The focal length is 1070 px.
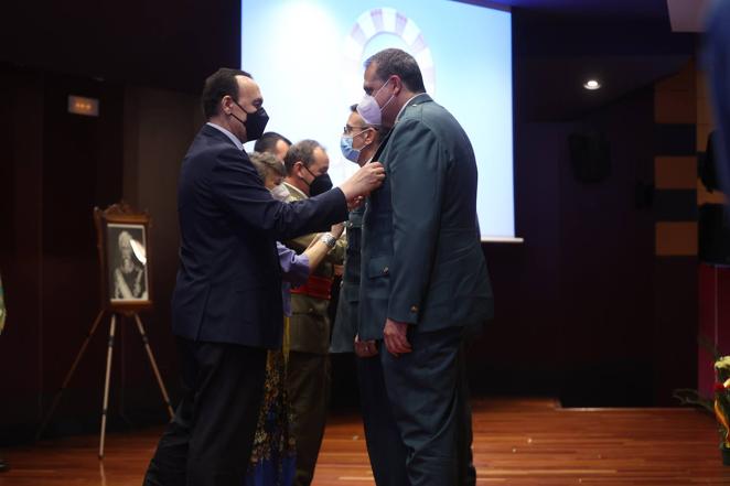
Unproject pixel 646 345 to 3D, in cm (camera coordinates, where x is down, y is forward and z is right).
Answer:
(78, 810, 213)

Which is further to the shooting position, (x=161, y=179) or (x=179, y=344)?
(x=161, y=179)

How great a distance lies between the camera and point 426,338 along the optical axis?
106 inches

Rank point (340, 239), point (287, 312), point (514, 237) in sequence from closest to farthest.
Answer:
1. point (287, 312)
2. point (340, 239)
3. point (514, 237)

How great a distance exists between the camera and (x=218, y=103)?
118 inches

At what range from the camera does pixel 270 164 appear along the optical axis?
3.61 m

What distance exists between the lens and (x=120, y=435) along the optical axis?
5754mm

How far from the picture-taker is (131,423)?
6.02 meters

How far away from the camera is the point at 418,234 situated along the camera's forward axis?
8.67 ft

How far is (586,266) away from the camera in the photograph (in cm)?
810

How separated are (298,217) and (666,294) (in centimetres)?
579

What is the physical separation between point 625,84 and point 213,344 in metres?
5.56

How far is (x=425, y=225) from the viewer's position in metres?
2.65

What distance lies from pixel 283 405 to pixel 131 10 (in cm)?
317

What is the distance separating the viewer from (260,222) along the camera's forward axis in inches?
109

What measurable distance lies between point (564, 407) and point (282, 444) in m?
4.63

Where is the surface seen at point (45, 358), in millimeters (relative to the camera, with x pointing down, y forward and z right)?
(617, 5711, -1701)

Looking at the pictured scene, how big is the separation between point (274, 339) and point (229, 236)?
0.98ft

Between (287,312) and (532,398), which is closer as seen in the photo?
(287,312)

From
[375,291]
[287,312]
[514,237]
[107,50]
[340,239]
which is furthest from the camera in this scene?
[514,237]

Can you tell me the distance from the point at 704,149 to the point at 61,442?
16.6 feet

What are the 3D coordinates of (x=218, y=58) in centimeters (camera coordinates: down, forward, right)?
(-106, 616, -84)

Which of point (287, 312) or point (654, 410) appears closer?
point (287, 312)
